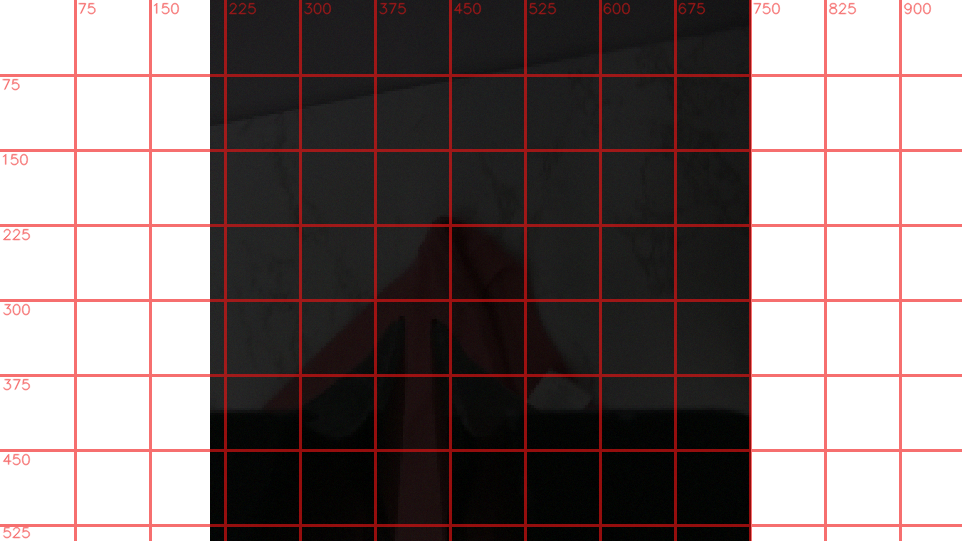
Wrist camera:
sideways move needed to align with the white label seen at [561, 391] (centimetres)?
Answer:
right by 7.6 cm
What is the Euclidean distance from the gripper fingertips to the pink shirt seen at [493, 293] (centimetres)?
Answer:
11.2 cm
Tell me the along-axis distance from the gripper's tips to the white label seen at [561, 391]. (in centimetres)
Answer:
2.2 cm
